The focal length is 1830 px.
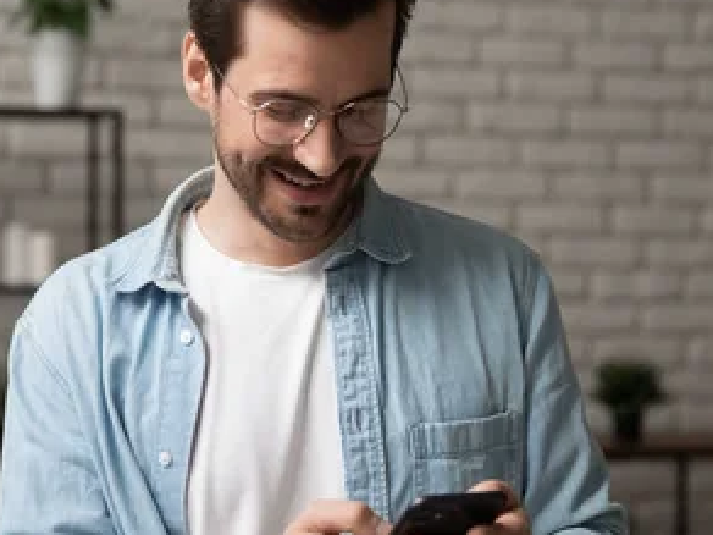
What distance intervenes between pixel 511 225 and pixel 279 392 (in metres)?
3.20

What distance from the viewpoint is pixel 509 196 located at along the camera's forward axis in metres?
4.82

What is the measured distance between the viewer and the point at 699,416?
4.96 metres

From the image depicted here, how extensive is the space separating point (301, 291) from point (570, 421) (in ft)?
0.91

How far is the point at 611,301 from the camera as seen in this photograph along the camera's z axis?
4893mm

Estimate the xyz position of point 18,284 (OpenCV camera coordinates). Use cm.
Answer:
(-79, 4, 428)

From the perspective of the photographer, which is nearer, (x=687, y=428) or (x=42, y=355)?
(x=42, y=355)

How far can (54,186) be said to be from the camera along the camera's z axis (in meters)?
4.52

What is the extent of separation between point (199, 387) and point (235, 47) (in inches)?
12.2

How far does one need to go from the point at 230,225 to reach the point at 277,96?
0.58 ft

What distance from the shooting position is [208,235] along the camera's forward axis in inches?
69.6

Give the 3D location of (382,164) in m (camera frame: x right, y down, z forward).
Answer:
(0.07, -0.26, 4.73)

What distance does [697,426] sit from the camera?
16.3ft

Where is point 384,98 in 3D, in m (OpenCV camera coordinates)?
(0.02, -0.15, 1.63)

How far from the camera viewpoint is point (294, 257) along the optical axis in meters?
1.73

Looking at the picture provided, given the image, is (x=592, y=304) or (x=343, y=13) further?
(x=592, y=304)

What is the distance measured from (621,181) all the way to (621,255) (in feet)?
0.64

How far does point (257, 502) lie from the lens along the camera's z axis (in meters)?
1.65

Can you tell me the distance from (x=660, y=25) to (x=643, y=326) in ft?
2.62

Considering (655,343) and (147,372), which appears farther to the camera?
(655,343)

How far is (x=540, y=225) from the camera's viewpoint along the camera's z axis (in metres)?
4.84
